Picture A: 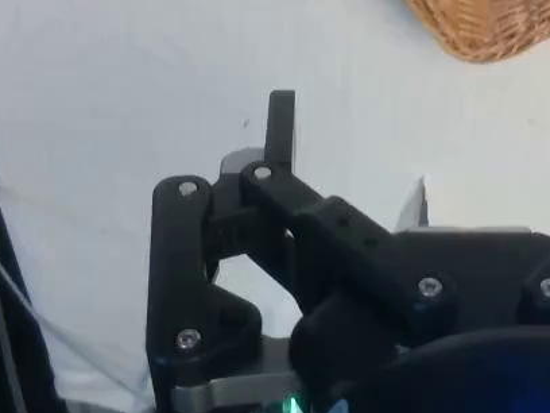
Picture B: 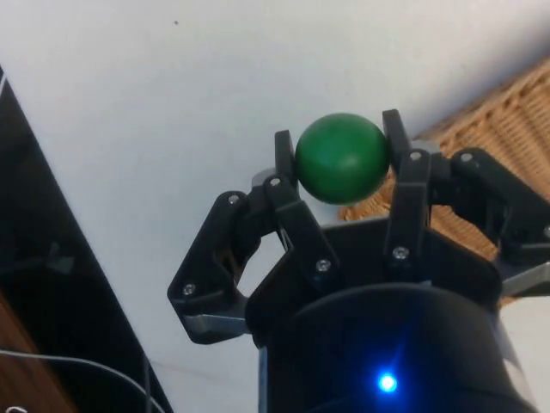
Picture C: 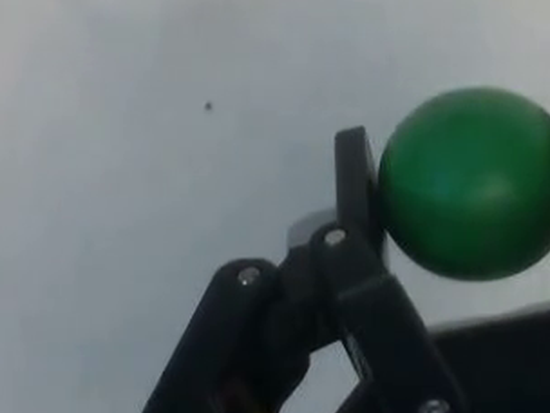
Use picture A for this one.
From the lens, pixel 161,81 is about 25.7 inches away.
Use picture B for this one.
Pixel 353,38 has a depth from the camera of 16.2 inches.
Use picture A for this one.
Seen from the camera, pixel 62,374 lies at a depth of 37.5 inches.
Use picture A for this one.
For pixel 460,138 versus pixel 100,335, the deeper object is pixel 100,335.
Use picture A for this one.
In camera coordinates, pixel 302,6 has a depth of 23.4 inches.
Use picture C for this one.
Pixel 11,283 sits 18.8 inches from the camera.
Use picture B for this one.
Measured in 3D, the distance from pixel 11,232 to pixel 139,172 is 47.9 inches.
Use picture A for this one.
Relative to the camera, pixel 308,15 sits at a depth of 23.6 inches.
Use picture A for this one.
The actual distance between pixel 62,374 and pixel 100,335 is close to 3.8 inches.
